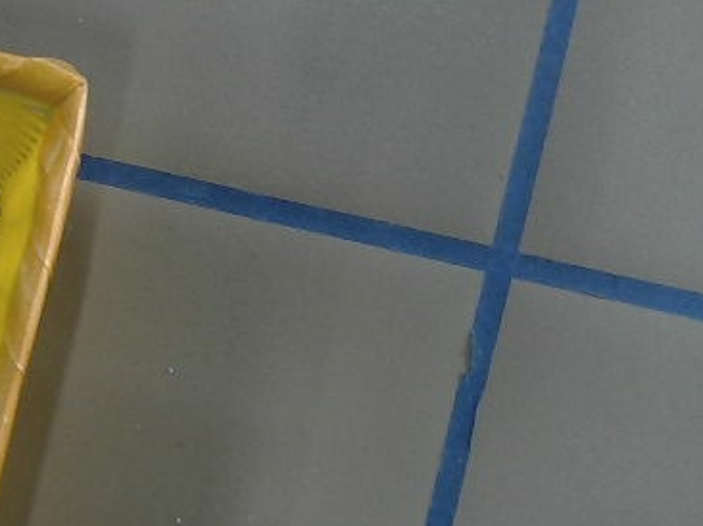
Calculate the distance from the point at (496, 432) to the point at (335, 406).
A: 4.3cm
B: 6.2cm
B
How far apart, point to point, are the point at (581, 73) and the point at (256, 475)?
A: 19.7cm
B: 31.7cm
A
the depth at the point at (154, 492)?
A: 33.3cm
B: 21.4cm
A
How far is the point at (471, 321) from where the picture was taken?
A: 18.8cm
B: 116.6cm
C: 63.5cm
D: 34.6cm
D
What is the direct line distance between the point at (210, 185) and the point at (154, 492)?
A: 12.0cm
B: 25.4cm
A
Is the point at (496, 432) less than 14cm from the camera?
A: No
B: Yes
A
